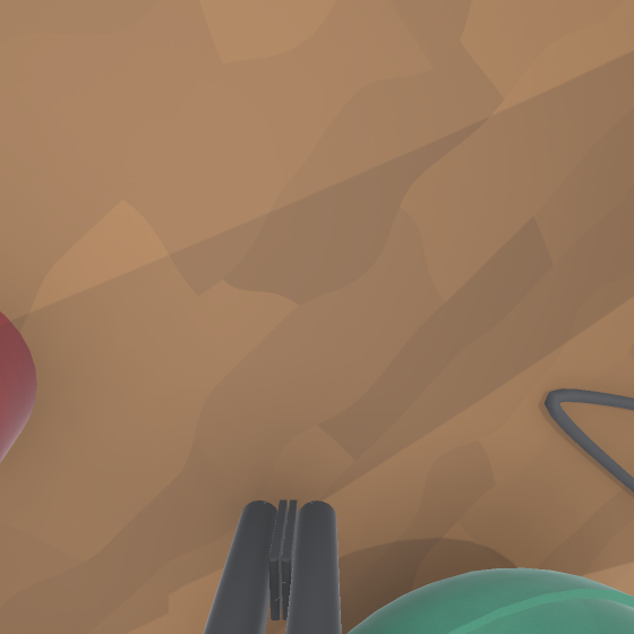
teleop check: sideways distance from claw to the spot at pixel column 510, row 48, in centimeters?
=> 5.5cm right
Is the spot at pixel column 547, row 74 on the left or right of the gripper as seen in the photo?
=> right
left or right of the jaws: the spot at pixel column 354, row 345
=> right
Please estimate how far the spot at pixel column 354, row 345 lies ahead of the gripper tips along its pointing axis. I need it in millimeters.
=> 9mm
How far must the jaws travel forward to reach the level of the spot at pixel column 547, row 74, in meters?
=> 0.019m
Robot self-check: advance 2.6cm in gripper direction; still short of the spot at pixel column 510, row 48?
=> no
